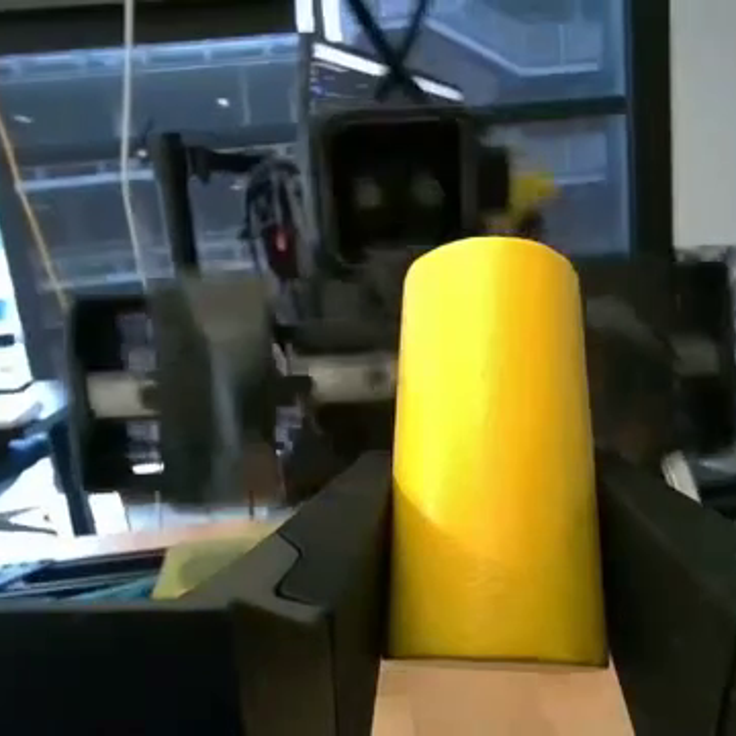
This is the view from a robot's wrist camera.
[request] How broad is the yellow cylinder?
[reply] Roughly 2.8 cm.
[request] what depth is the yellow cylinder at
[reply] 8.2 cm from the camera.
[request] If you measured the yellow cylinder with a tape, what would you get along its longest side?
[reply] My estimate is 6.0 cm.
